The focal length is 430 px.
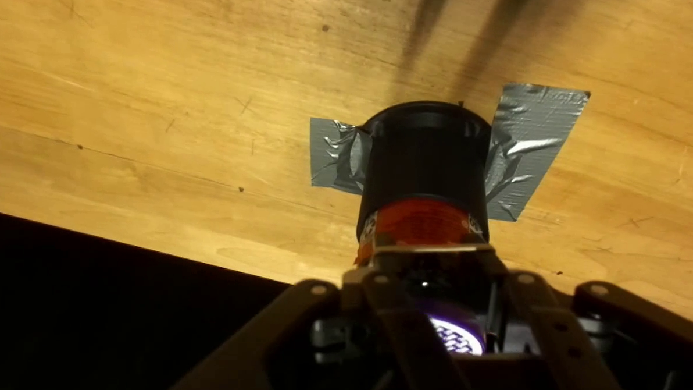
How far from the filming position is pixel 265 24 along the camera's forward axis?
244 millimetres

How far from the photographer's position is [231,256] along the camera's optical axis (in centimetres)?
46.5

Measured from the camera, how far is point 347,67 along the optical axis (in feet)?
0.847

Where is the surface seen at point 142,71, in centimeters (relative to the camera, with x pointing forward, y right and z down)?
(28.5, -13.5, -8.2)

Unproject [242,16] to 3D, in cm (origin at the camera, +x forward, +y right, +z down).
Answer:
(24.3, -5.9, -10.1)

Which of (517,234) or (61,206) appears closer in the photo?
(517,234)

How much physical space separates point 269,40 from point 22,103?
0.216m

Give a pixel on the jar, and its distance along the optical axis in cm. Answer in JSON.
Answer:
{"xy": [421, 218], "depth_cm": 22.2}

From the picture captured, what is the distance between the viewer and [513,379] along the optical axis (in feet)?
0.279

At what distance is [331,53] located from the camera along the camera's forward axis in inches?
9.95

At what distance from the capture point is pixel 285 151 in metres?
0.325

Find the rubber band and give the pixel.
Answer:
(442, 249)

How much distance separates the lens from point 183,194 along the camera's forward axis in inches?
15.28

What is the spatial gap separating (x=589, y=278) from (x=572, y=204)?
0.378ft

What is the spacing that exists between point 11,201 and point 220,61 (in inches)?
12.89

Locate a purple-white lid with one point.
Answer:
[458,337]

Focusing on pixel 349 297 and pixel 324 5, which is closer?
pixel 349 297

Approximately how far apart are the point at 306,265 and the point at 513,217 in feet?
0.713

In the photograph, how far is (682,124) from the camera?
252 mm

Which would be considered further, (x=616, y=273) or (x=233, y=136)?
(x=616, y=273)

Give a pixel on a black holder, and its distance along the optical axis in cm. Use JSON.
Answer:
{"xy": [424, 153], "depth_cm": 25.5}
